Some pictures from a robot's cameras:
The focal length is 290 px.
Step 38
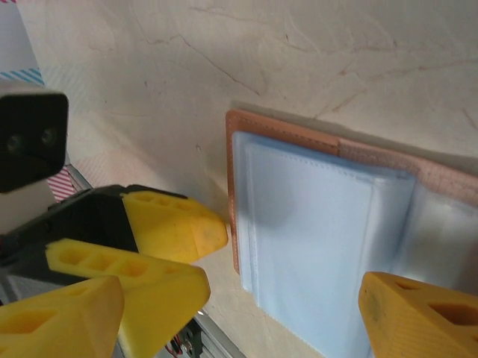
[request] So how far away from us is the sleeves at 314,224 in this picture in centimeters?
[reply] 10.9
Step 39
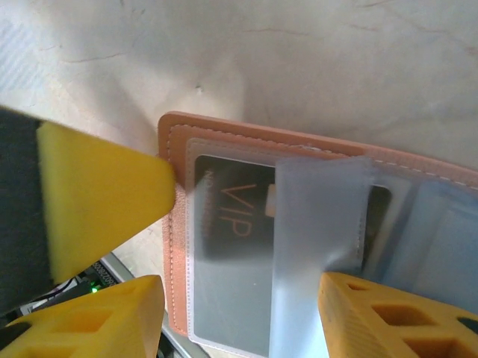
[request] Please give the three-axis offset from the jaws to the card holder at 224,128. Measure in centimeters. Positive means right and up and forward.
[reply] -0.5, 4.8, 1.5
